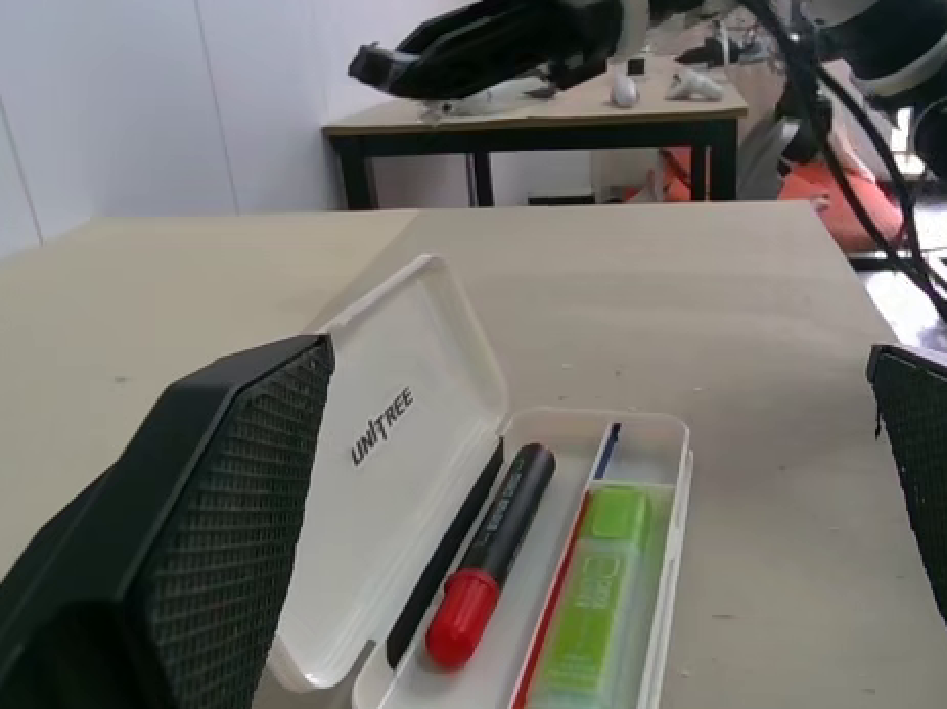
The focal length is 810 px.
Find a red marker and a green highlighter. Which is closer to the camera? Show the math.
Red marker: pixel (473, 589), depth ≈ 26.0 cm
Green highlighter: pixel (581, 667), depth ≈ 23.1 cm
Compare the depths: 23.1 < 26.0
Closer to the camera: green highlighter
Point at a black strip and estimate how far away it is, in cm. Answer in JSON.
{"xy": [436, 571], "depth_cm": 27.5}
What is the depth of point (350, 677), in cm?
24.4
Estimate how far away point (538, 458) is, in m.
0.332
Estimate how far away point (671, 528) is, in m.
0.293
